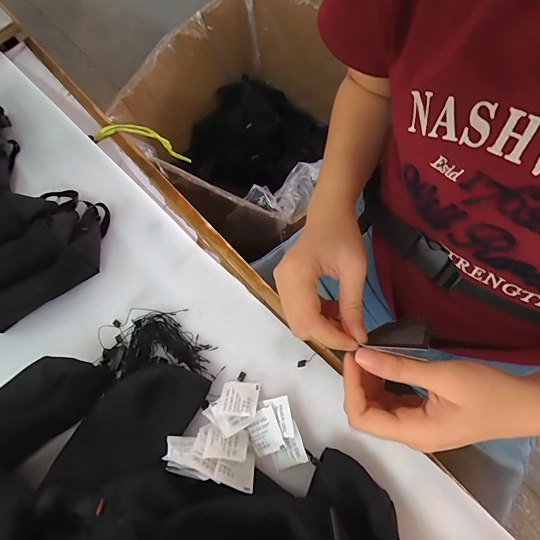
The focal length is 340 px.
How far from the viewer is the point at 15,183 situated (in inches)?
19.96

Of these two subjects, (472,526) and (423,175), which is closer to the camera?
(423,175)

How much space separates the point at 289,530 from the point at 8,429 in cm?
28.1

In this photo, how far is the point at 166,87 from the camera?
91.2 cm

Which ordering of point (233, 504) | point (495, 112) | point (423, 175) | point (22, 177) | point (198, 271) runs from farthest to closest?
point (22, 177), point (198, 271), point (233, 504), point (423, 175), point (495, 112)

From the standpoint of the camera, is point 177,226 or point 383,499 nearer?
point 383,499

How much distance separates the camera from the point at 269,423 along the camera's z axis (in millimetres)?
358

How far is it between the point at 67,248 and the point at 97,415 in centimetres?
19.6

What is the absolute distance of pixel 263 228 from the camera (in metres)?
0.687

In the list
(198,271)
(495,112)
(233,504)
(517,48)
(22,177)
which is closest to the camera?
(517,48)

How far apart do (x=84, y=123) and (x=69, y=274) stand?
0.322 metres

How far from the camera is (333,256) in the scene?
25.9 centimetres

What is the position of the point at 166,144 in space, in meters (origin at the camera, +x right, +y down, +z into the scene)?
(-0.179, -0.219, 0.598)

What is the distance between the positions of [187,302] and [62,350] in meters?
0.173

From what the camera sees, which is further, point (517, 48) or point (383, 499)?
point (383, 499)

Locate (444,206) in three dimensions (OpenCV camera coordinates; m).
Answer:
(0.134, -0.049, 0.264)

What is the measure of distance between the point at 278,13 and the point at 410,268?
3.425 ft

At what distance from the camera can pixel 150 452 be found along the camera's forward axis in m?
0.349

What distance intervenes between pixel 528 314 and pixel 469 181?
14.8 centimetres

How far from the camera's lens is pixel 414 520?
1.075 ft

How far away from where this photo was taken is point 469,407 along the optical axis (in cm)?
21.5

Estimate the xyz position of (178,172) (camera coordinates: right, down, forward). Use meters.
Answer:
(-0.190, -0.203, 0.716)

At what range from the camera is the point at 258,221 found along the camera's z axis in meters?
0.673
